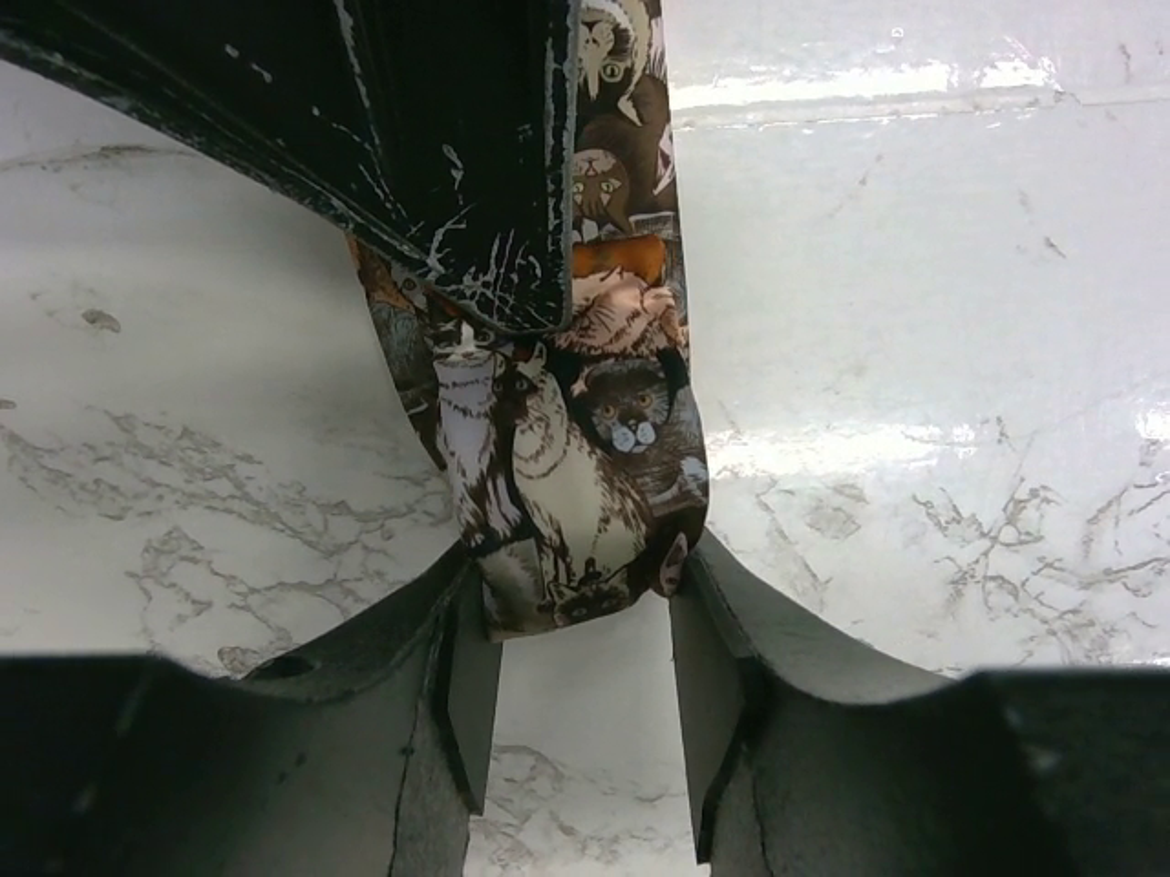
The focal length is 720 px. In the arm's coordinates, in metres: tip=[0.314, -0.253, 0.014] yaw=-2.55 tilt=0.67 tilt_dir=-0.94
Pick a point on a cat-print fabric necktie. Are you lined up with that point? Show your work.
Cat-print fabric necktie: pixel (567, 433)
Spot straight below the gripper: (587, 531)
Offset right in the picture ≈ -0.001 m
Offset up in the picture ≈ 0.027 m
Picture right, in the arm's axes = (cos(yaw), sin(yaw)) = (cos(-2.55), sin(-2.55)) = (-0.830, -0.558)
Picture up, in the arm's axes = (-sin(yaw), cos(yaw)) = (0.558, -0.830)
Move = offset right × picture right + offset up × picture up = -0.001 × (-0.830, -0.558) + 0.027 × (0.558, -0.830) = (0.016, -0.022) m
Goal = tip + move = (0.314, -0.253) + (0.016, -0.022) = (0.330, -0.275) m
Distance to move = √(0.016² + (-0.022)²) = 0.027 m
Lined up (within 0.02 m)? 0.027 ≥ 0.02, so no
